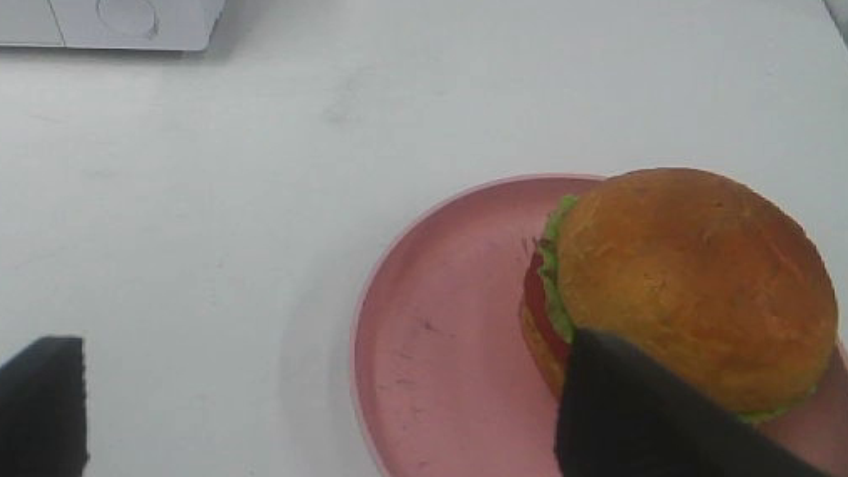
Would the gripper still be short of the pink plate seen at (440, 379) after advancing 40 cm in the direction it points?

No.

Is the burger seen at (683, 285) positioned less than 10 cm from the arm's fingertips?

No.

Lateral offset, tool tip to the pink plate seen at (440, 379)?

Estimate: 59 mm right.

